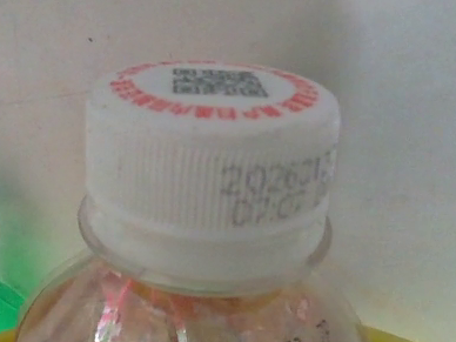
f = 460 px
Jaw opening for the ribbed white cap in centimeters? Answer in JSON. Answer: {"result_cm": 3}
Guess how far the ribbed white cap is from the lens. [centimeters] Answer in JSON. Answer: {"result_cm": 5}
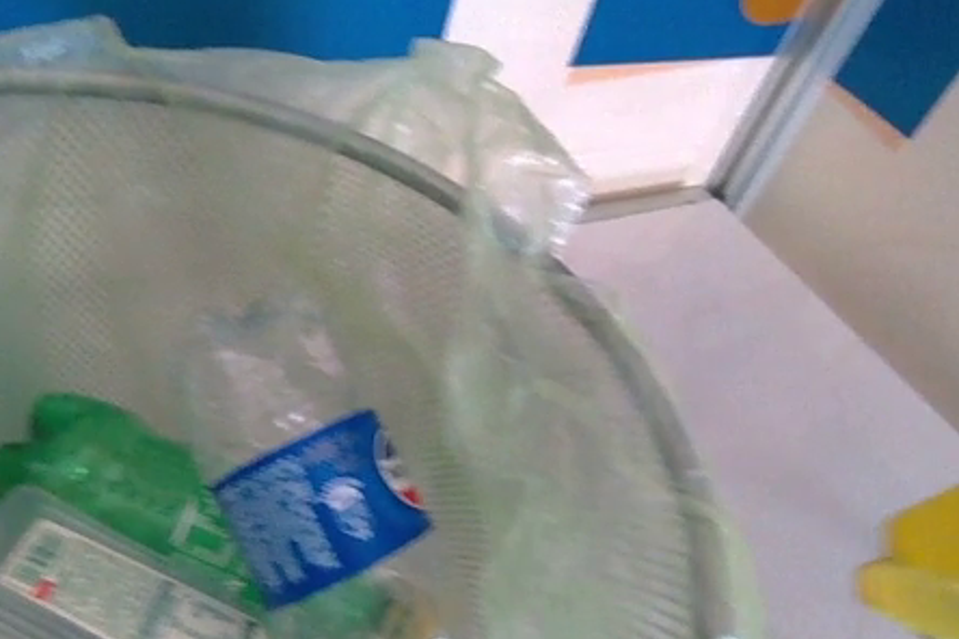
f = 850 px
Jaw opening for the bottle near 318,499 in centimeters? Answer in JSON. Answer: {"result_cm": 5}
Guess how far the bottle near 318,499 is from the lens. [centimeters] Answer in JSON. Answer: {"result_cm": 25}
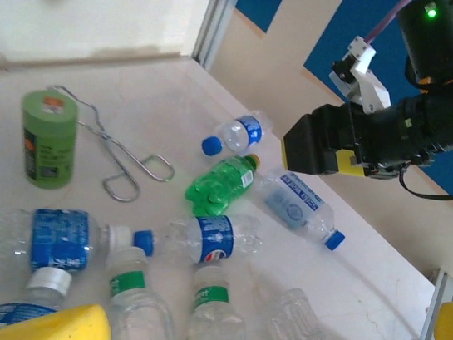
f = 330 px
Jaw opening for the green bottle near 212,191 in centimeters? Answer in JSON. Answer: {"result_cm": 5}
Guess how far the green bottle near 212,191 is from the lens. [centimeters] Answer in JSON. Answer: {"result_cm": 44}
